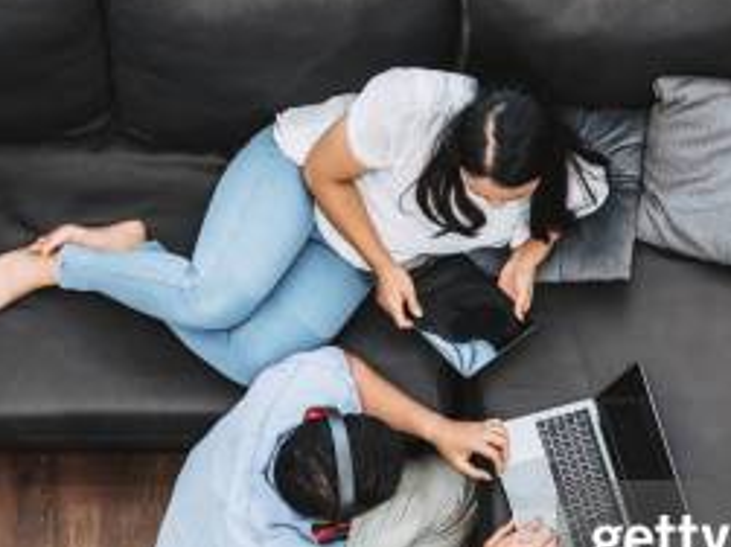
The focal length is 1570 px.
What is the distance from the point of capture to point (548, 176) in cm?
237

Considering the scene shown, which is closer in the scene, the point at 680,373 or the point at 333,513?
the point at 333,513

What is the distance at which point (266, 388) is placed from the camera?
93.3 inches

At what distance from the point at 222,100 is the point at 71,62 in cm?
26

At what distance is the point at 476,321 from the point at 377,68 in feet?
1.48

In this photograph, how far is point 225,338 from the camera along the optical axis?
2.60 meters

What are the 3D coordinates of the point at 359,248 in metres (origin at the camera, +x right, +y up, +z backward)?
(-0.01, 0.04, -2.57)

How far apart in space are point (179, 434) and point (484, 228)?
0.64 meters

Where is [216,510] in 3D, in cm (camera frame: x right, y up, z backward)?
(-22, -35, -231)

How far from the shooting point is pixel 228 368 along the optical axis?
2596mm

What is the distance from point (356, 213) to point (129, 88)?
0.47 meters

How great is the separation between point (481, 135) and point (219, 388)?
26.4 inches

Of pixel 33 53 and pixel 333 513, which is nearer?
pixel 333 513

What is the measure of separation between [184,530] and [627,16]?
1.08 m

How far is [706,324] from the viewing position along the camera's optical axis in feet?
8.62

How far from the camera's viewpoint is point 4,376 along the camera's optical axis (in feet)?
8.52

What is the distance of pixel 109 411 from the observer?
2591 millimetres

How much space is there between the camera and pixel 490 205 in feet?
7.87

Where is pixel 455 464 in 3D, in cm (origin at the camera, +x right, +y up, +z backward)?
(15, -31, -252)

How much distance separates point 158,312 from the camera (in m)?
2.60
